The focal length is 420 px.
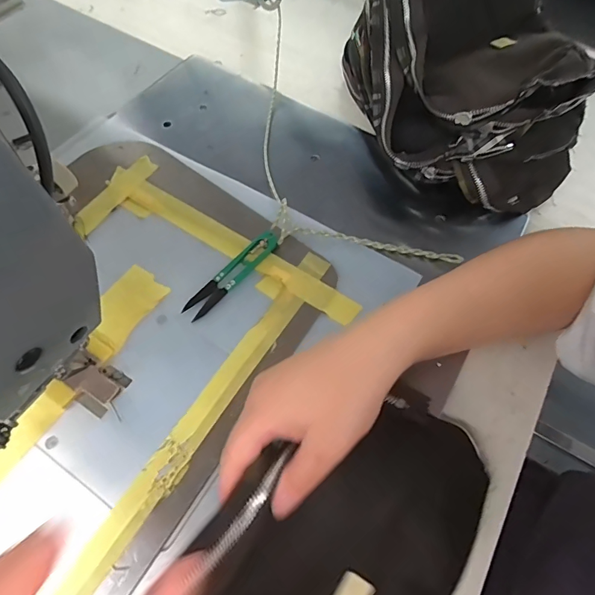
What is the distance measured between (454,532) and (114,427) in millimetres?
254

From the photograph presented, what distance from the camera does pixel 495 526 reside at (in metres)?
0.311

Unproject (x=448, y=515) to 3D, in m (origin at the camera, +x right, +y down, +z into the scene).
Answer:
(0.104, 0.149, 0.299)

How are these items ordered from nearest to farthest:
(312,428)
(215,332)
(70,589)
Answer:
(312,428) → (70,589) → (215,332)

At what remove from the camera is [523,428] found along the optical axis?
0.345m

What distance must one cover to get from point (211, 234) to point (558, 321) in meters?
0.307

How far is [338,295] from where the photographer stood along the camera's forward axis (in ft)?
1.229

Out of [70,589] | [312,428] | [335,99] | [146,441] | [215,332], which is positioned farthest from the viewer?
[335,99]

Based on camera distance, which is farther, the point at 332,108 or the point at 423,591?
the point at 332,108

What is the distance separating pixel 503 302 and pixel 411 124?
7.40 inches

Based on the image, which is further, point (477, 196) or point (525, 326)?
point (477, 196)

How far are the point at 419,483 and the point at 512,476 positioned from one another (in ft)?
0.271

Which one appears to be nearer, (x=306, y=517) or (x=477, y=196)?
(x=306, y=517)

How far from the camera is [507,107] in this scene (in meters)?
0.332

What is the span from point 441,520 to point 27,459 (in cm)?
29.6

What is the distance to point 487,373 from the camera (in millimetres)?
360

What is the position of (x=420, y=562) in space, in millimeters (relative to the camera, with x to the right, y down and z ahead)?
(81, 171, 287)

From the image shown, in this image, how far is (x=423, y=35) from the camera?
1.314 ft

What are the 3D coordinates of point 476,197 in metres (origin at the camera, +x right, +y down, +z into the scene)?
(0.174, -0.098, 0.400)

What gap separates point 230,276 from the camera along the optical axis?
0.381 m

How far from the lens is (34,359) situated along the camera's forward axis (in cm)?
21.3

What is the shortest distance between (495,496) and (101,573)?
0.272m

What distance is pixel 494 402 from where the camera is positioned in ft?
1.154
